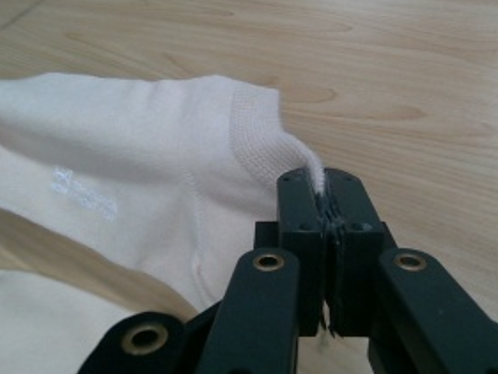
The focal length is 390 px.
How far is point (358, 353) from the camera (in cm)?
14.0
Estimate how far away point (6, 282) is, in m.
0.188
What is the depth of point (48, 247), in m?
0.196
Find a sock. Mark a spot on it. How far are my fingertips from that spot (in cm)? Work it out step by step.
Where the fingertips would meet: pixel (315, 202), depth: about 11.2 cm
Sock: pixel (137, 163), depth: about 12.5 cm
Forward = object depth - fingertip depth = 12.5 - 11.2 = 1.3 cm
Right of the fingertips: about -5.7 cm
Down from the fingertips: about -1.2 cm
Distance = sqrt(forward^2 + right^2 + down^2) = sqrt(1.3^2 + (-5.7)^2 + (-1.2)^2) = 6.0 cm
